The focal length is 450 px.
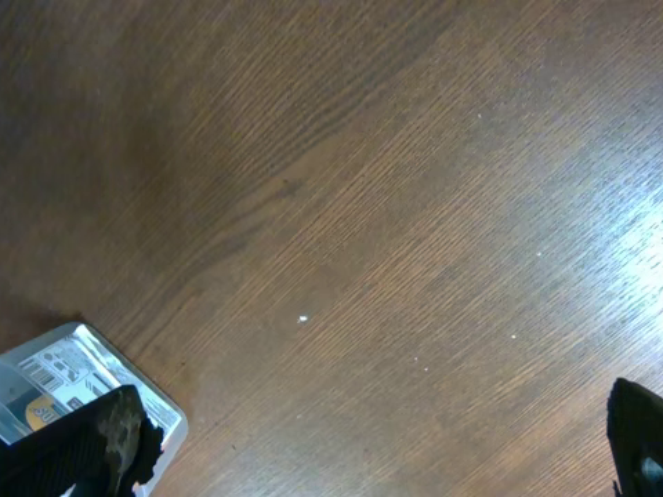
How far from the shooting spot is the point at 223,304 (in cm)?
29.9

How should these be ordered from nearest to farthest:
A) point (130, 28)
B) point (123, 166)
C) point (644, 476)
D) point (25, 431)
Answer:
point (644, 476)
point (25, 431)
point (130, 28)
point (123, 166)

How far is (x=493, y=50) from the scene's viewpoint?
240 millimetres

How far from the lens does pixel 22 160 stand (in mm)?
295

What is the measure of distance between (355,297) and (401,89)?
0.13 m

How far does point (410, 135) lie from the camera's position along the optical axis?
0.26 m

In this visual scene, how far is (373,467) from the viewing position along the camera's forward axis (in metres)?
0.31

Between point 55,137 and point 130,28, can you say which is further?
point 55,137

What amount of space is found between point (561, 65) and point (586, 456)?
0.25m

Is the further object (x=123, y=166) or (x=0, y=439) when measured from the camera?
(x=123, y=166)

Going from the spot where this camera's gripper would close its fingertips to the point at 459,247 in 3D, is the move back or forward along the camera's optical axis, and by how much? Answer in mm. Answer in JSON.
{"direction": "forward", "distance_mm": 174}

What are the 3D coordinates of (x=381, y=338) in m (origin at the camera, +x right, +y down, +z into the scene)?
(0.033, 0.059, 0.290)

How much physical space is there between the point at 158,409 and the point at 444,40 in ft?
0.95

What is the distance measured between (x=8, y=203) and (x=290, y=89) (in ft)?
0.66

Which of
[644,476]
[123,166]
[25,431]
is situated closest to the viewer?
[644,476]

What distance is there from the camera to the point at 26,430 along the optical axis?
0.745ft

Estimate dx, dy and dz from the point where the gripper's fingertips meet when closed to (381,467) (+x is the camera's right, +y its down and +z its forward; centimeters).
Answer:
(3.0, 11.9, 21.8)

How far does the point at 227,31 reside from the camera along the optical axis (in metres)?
0.26

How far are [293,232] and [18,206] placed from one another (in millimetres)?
183

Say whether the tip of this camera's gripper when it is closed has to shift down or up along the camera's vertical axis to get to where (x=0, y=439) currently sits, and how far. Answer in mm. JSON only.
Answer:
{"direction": "down", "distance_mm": 60}

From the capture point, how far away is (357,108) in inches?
10.14

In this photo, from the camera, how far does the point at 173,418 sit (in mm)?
309

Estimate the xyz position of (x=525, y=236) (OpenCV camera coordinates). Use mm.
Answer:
(116, -7, 261)

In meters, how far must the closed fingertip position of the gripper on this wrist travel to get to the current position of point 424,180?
0.19

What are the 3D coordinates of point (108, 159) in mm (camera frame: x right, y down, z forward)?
(-138, -55, 286)

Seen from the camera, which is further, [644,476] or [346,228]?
[346,228]
